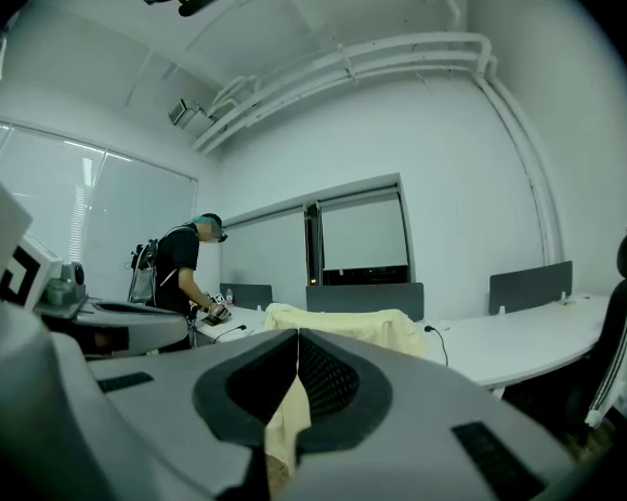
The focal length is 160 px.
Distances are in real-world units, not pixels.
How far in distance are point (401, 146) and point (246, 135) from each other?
1.915 m

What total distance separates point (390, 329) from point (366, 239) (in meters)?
1.128

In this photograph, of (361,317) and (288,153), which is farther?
(288,153)

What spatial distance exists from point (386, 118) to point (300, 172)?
0.883 meters

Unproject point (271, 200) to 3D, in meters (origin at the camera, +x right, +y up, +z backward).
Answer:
(-0.406, 0.484, -1.516)

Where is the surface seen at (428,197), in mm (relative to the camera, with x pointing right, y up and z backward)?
(770, 351, -956)

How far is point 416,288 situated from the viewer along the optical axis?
897 millimetres

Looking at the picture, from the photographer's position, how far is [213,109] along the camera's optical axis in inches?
53.84

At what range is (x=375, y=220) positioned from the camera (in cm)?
128.6

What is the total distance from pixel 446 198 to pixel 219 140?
2416 mm

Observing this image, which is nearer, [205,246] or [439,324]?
[439,324]

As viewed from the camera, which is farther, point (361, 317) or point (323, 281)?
point (323, 281)

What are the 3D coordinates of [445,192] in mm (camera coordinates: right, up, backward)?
(887, 386, -908)

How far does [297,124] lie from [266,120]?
1.843 feet

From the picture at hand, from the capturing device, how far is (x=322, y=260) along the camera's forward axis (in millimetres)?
1439

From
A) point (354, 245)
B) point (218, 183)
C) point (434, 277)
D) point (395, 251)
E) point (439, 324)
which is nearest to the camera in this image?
point (439, 324)

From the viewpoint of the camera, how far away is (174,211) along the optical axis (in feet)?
4.973

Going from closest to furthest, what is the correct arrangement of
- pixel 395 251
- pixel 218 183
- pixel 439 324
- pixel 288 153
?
1. pixel 439 324
2. pixel 395 251
3. pixel 288 153
4. pixel 218 183

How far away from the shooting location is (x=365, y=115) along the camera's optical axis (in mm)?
1175

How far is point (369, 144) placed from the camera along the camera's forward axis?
1150mm

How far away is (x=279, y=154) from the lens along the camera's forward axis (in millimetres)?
1534

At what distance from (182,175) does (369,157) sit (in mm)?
2113

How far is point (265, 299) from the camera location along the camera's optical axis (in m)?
1.387
